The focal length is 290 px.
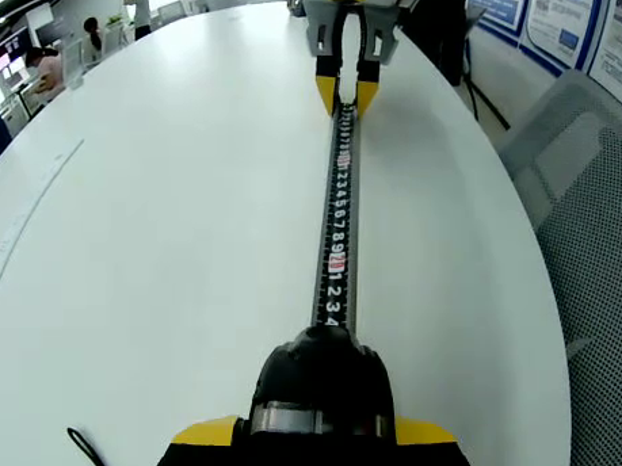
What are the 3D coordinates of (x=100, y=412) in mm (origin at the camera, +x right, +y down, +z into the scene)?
(-143, 108, 123)

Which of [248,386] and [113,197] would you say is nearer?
[248,386]

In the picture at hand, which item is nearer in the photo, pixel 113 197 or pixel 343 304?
pixel 343 304

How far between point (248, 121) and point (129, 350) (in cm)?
25.7

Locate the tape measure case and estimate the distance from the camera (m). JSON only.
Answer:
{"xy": [319, 392], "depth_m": 0.072}

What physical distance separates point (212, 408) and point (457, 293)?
170 mm

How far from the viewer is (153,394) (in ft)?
0.442

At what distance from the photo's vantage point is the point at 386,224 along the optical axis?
208 mm

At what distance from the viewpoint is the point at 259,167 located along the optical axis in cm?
25.0

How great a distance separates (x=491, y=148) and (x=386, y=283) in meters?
0.238

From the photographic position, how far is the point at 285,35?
23.15 inches

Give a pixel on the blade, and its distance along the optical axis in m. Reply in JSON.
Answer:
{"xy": [338, 207], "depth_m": 0.205}

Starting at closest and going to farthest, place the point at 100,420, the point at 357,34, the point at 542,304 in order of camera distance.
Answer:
1. the point at 100,420
2. the point at 542,304
3. the point at 357,34

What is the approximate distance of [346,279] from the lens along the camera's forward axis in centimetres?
16.9

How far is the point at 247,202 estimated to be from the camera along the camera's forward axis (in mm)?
224

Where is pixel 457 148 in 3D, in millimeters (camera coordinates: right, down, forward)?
(155, -98, 274)

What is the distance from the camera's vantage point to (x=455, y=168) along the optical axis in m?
0.252

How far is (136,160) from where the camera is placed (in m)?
0.279

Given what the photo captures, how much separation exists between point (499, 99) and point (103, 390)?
99.49 inches
